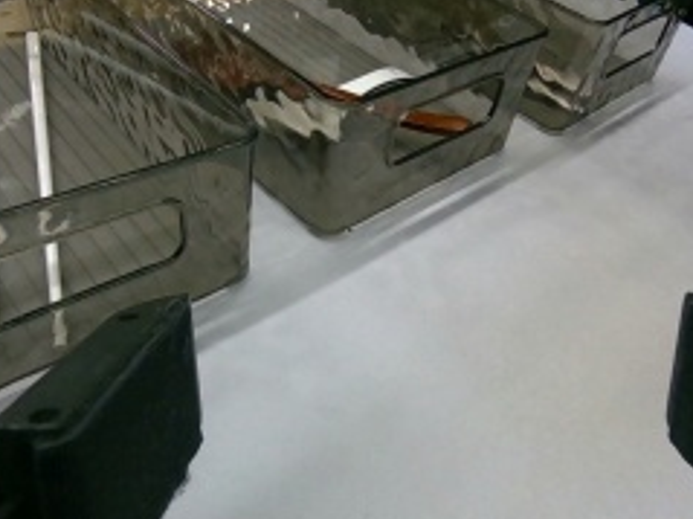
farthest of point column 79, row 453 and point column 114, row 184: Point column 114, row 184
Distance (point column 114, row 184, point column 305, row 36): 288 millimeters
closest to lens, point column 503, row 326 or point column 305, row 36: Point column 503, row 326
more distant of point column 682, row 169 / point column 532, row 500: Point column 682, row 169
point column 13, row 30 depth from viewpoint: 400 millimeters
point column 79, row 453–point column 682, row 169 distance: 420 millimeters
